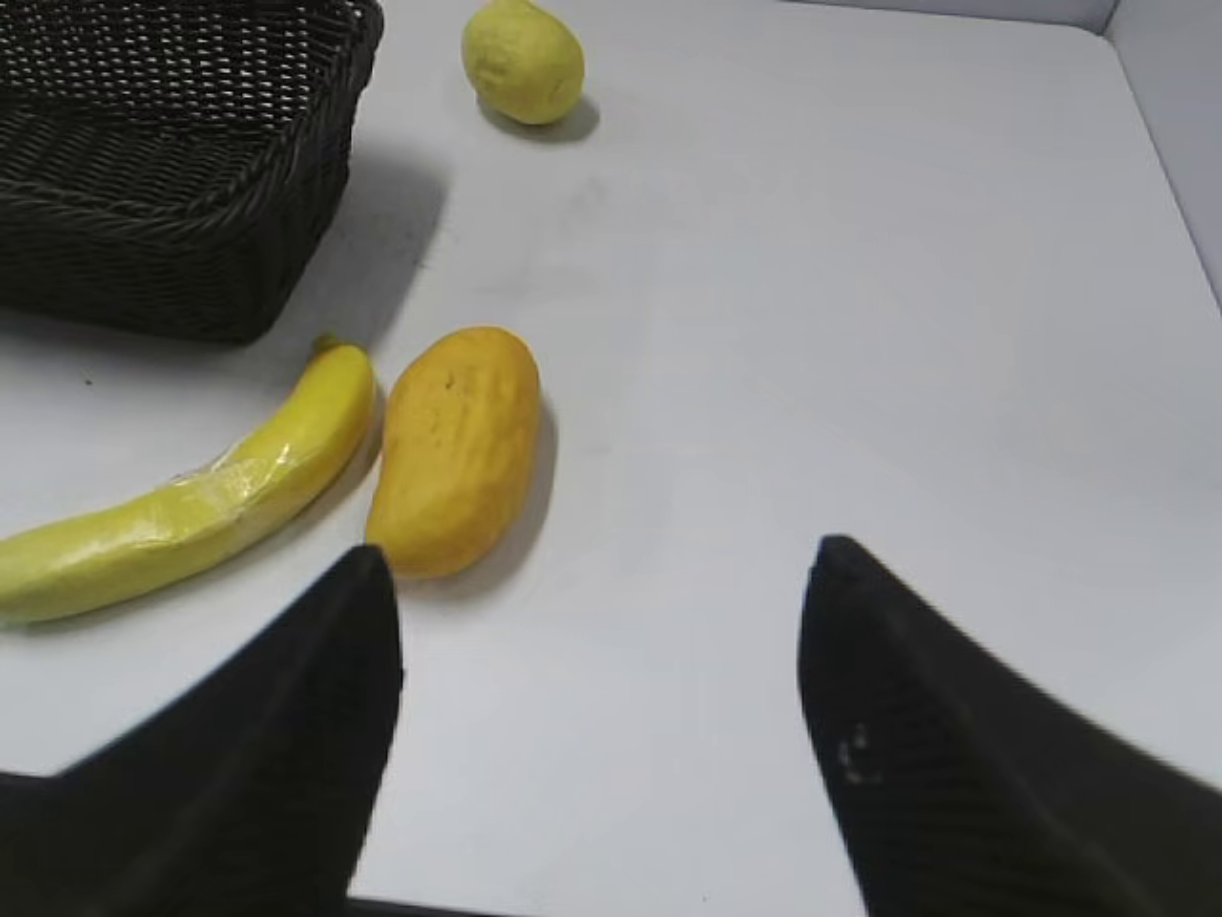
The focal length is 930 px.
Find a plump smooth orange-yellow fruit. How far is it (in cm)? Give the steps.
Location: (464, 405)
Opposite edges: (385, 442), (532, 466)
Span in pixels = sqrt((532 - 385)^2 + (466 - 442)^2) = 149 px
True span: about 5.8 cm
Distance from the camera = focal length * true span / span in pixels = 930 * 5.8 / 149 = 36.2 cm
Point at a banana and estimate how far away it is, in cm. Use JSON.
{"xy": [79, 564], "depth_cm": 34.2}
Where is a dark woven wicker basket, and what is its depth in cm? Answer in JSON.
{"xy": [176, 132], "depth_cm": 52.5}
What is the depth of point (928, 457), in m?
0.426
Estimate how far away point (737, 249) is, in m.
0.507
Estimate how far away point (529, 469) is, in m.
0.379
